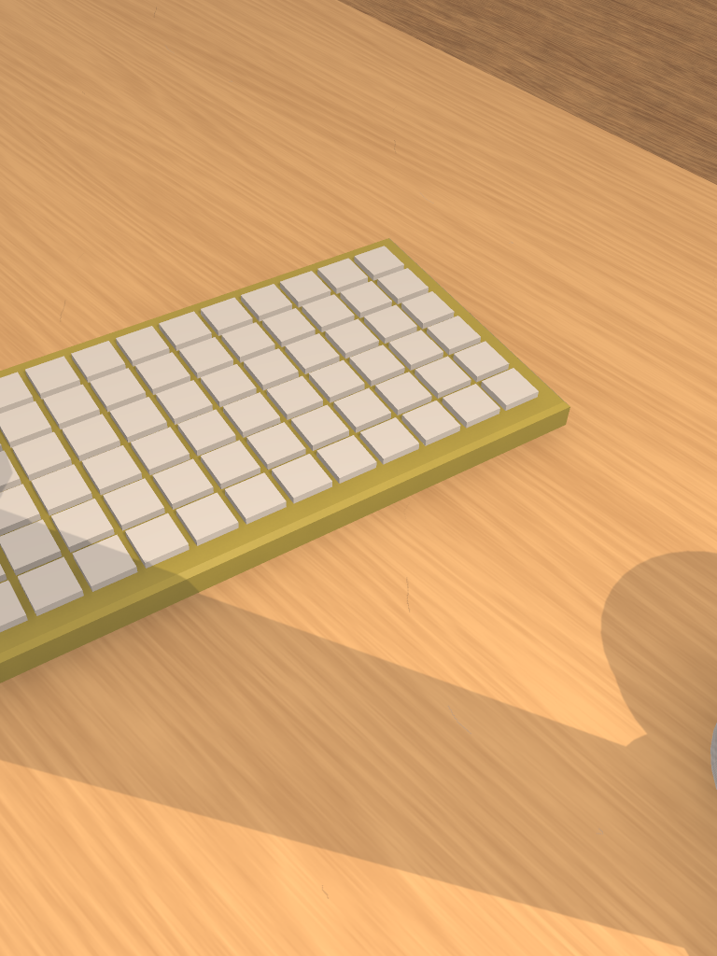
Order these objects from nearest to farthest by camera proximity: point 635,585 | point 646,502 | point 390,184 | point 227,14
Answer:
point 635,585
point 646,502
point 390,184
point 227,14

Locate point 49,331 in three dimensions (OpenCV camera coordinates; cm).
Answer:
(-13.3, -6.3, 45.9)

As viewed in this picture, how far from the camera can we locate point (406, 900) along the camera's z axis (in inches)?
11.81

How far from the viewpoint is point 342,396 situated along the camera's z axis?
0.417 metres

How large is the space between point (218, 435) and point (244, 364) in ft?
0.138

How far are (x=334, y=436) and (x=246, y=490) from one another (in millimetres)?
42

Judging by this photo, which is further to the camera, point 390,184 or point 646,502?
point 390,184

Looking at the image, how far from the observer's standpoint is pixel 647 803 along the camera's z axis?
323 millimetres

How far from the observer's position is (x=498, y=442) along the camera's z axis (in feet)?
1.345

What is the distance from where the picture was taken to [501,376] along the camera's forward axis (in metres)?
0.425

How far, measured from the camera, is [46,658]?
344mm

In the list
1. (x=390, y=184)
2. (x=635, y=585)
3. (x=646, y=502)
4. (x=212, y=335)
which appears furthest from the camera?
(x=390, y=184)

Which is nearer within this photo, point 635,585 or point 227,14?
point 635,585

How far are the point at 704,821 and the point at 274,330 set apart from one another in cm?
24.5

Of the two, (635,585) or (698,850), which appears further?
(635,585)

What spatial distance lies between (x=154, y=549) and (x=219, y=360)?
0.097 m

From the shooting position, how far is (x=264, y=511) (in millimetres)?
373

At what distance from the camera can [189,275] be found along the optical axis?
489 mm

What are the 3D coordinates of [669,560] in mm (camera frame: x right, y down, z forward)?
(113, 30, 387)

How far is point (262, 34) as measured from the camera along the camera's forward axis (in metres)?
0.655

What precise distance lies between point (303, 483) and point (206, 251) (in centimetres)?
17.0

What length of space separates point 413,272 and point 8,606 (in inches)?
9.12

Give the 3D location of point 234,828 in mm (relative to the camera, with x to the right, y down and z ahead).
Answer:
(-36, 102, 312)
